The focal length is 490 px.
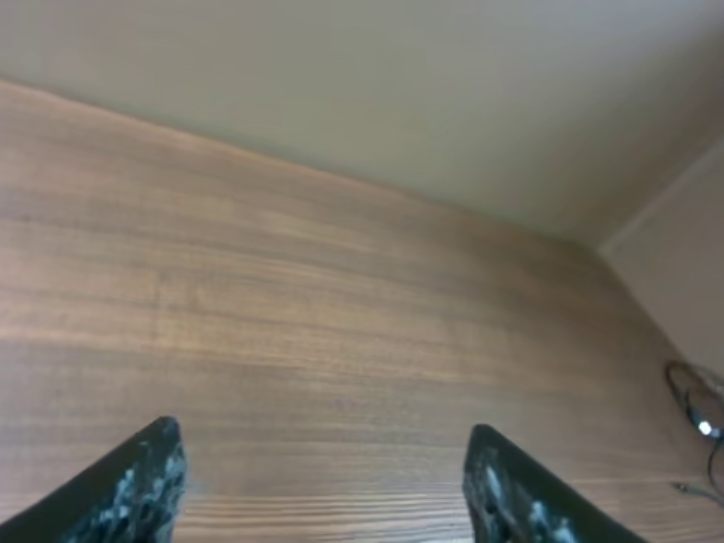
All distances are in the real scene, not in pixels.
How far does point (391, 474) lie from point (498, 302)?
389 millimetres

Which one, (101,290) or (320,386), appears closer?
(101,290)

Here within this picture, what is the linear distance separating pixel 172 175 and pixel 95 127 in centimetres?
11.5

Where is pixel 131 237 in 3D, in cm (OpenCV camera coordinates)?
(-24.1, -3.6, 49.8)

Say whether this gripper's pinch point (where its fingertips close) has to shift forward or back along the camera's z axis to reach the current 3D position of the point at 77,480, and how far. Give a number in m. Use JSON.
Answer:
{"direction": "back", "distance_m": 0.030}

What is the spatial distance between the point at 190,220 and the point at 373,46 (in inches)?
13.80

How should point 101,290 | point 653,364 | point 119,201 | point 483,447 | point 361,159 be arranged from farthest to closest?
1. point 653,364
2. point 361,159
3. point 119,201
4. point 101,290
5. point 483,447

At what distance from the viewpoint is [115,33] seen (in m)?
0.58

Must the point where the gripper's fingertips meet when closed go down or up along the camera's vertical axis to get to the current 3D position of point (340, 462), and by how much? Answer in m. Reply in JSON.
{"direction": "down", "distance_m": 0.136}

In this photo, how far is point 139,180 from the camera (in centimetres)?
56.5

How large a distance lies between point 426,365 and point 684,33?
67.8 centimetres

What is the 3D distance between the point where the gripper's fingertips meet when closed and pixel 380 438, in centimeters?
40.1

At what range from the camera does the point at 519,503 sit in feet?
0.23

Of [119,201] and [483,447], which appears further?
[119,201]

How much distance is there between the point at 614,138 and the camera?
0.92 m

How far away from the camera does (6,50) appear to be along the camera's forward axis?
559 millimetres

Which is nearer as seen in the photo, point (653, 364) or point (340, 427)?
point (340, 427)

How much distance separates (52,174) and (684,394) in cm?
99.0

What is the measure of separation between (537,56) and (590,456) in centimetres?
57.0

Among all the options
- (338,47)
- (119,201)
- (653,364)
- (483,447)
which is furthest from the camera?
(653,364)

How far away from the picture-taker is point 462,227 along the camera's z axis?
2.925ft

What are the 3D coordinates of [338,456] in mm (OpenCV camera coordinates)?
(-22, 166, 437)

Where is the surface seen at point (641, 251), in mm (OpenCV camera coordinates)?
(599, -44, 1083)

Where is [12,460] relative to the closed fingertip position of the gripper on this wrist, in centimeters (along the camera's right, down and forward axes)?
(-22.7, 9.3, 21.5)

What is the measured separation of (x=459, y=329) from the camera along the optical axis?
66.6 cm

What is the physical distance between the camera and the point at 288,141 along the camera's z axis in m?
0.75

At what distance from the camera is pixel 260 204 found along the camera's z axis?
2.120ft
